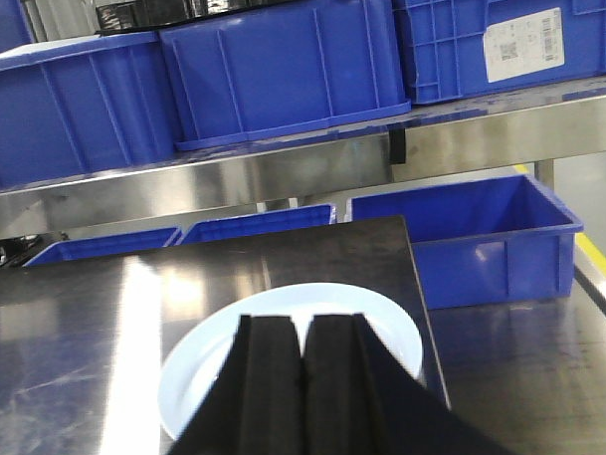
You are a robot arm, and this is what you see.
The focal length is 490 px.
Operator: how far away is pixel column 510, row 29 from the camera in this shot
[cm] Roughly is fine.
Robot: 62 centimeters
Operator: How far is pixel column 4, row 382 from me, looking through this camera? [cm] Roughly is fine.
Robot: 42 centimeters
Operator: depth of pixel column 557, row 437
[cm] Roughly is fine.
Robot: 77 centimeters
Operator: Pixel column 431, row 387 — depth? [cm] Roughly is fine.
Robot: 33 centimeters
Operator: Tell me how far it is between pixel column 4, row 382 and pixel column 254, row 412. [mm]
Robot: 429 millimeters
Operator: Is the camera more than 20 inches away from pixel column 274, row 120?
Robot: yes
